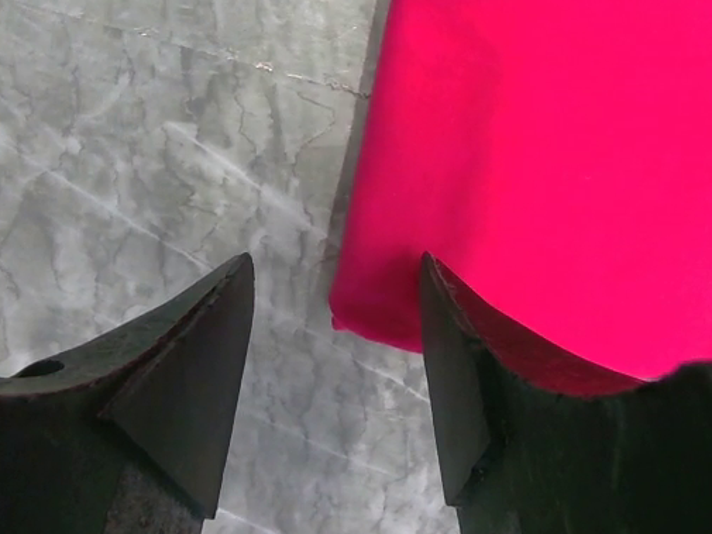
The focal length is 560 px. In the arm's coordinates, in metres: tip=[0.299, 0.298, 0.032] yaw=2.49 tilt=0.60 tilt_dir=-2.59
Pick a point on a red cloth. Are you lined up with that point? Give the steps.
Red cloth: at (578, 133)
Going straight down, the gripper lands at: (321, 241)
Offset right in the picture ≈ 0.077 m
Offset up in the picture ≈ 0.031 m
Picture right, in the arm's axes = (cos(yaw), sin(yaw)) = (cos(2.49), sin(2.49)) = (-0.795, 0.606)
Picture up, in the arm's axes = (-sin(yaw), cos(yaw)) = (-0.606, -0.795)
Move = offset right × picture right + offset up × picture up = 0.077 × (-0.795, 0.606) + 0.031 × (-0.606, -0.795) = (-0.080, 0.022) m
New position = tip + move = (0.299, 0.298) + (-0.080, 0.022) = (0.219, 0.320) m
Length of the move = √((-0.080)² + 0.022²) = 0.083 m
Lined up (within 0.02 m)? 0.083 ≥ 0.02, so no
